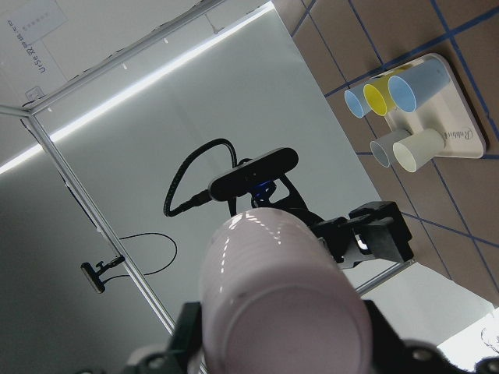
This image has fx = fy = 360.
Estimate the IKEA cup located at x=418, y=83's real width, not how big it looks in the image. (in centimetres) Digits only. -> 6.4
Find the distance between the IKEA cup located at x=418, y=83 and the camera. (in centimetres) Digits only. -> 63.2
